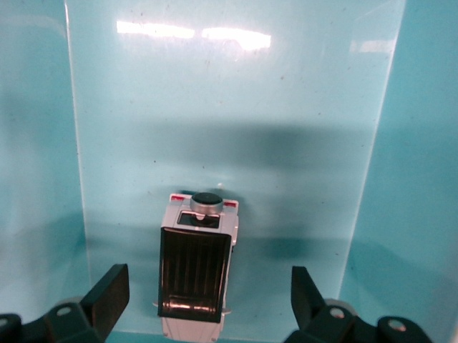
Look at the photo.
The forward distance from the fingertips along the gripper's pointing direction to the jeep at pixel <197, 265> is 0.9 centimetres.
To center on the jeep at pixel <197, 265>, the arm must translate left.
